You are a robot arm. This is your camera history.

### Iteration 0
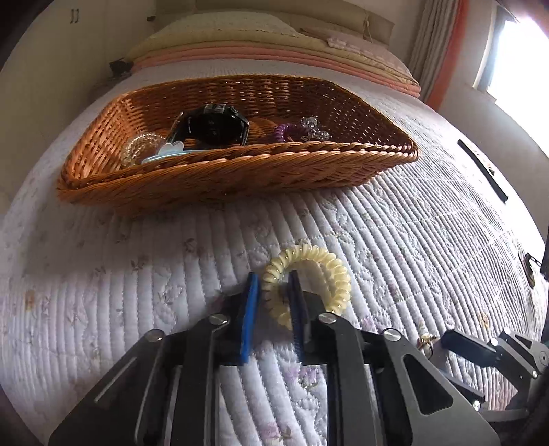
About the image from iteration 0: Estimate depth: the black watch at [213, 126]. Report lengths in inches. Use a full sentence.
The black watch at [213, 126] lies at roughly 5.7 inches from the camera.

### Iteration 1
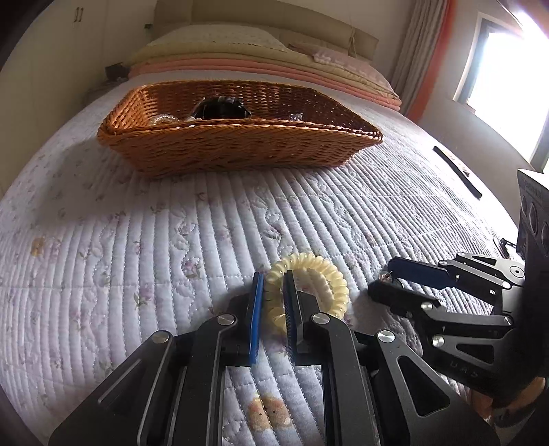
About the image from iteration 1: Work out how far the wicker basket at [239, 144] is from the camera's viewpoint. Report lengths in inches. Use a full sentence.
The estimated depth of the wicker basket at [239, 144] from the camera is 6.3 inches.
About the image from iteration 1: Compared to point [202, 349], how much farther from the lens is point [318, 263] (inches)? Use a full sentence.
Behind point [202, 349], at a greater camera distance, sits point [318, 263], by 2.8 inches.
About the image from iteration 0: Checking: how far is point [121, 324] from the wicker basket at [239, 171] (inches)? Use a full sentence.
The actual distance between point [121, 324] and the wicker basket at [239, 171] is close to 4.5 inches.
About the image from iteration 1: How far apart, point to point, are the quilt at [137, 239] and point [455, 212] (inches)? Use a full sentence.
A straight line from the quilt at [137, 239] to point [455, 212] would be 17.3 inches long.
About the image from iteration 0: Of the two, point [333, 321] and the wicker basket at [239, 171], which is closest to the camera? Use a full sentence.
For point [333, 321] versus the wicker basket at [239, 171], closer to the camera is point [333, 321].
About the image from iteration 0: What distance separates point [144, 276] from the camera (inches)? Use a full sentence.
The picture puts point [144, 276] at a depth of 4.5 inches.
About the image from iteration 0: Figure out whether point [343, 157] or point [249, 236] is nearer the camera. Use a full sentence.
From the camera's viewpoint, the closer of point [249, 236] and point [343, 157] is point [343, 157].
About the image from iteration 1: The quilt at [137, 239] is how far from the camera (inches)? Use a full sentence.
The distance from the camera to the quilt at [137, 239] is 4.9 inches.
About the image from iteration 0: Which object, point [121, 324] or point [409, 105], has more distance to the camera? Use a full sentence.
Comparing point [409, 105] and point [121, 324], the more distant object is point [409, 105].
